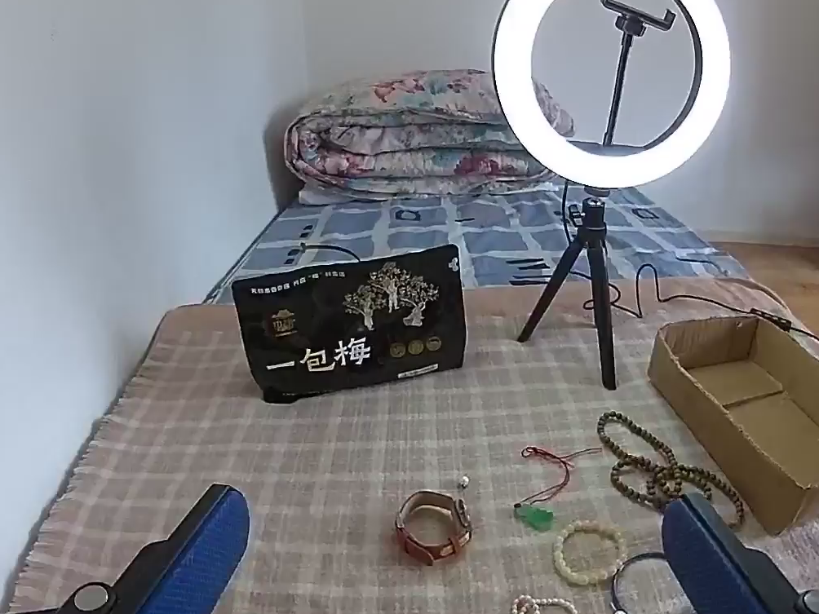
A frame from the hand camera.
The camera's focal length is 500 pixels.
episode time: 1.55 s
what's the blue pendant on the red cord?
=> the pendant on the red cord is actually green, not blue.
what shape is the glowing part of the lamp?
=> a round ring
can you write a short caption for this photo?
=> a lit ring light stands over a bed with jewelry, a watch, a black package and a cardboard box laid out on a checked blanket.
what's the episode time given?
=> the episode time is 1.55 s.
Estimate depth: the empty cardboard box at (772, 419).
=> Approximately 45.6 cm.
